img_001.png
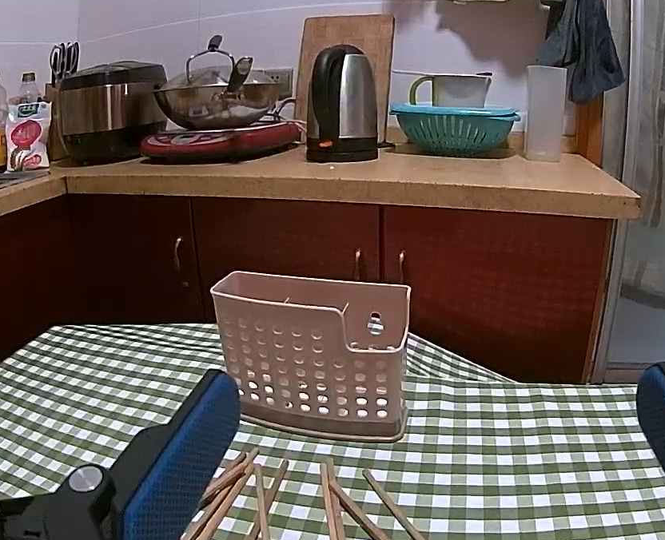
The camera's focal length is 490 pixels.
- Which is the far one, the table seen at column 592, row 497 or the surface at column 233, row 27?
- the surface at column 233, row 27
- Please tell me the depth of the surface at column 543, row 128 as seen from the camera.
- roughly 0.957 meters
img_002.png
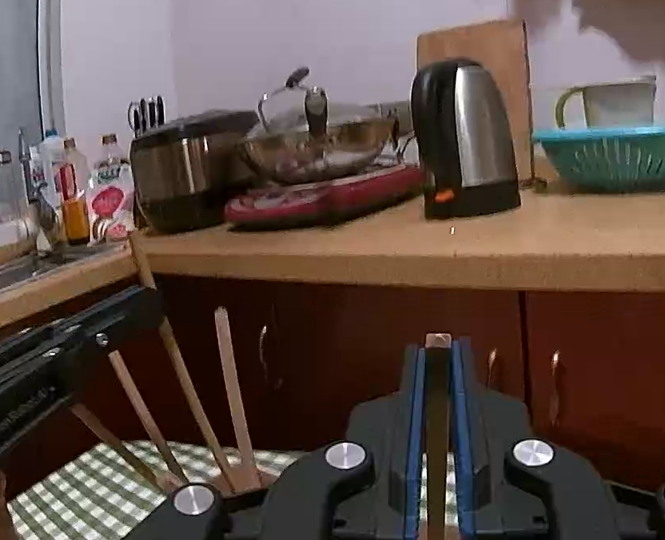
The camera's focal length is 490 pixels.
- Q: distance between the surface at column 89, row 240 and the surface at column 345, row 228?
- roughly 0.755 meters
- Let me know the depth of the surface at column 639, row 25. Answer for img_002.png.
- roughly 0.739 meters
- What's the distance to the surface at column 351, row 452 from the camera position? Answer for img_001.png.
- roughly 0.452 meters
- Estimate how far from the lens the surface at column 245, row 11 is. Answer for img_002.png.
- roughly 1.315 meters
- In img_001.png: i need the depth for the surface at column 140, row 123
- roughly 1.127 meters
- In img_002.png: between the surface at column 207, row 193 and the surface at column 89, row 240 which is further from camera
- the surface at column 89, row 240
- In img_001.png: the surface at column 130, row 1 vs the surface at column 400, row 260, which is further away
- the surface at column 130, row 1
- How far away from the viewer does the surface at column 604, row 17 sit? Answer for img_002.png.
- roughly 0.777 meters
